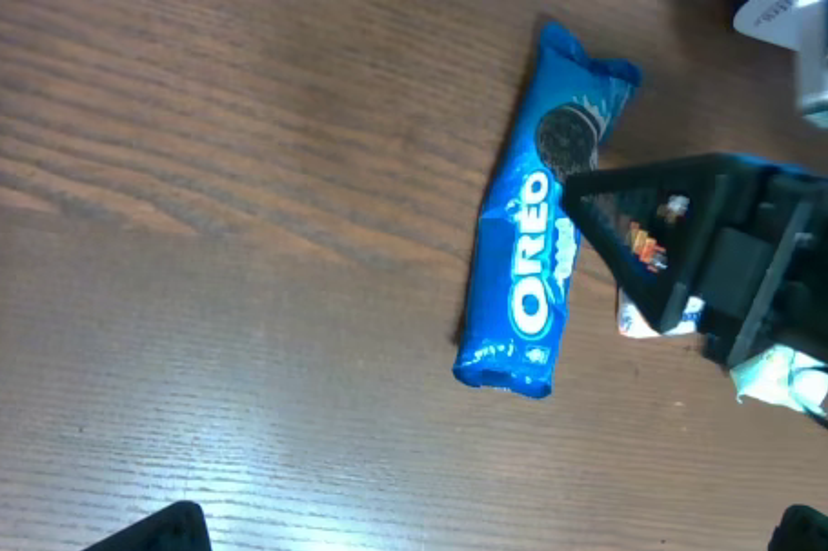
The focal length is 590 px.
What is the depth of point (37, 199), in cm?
27.0
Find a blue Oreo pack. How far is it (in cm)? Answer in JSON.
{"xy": [581, 90], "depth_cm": 30.8}
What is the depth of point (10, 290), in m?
0.270
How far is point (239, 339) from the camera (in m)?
0.300
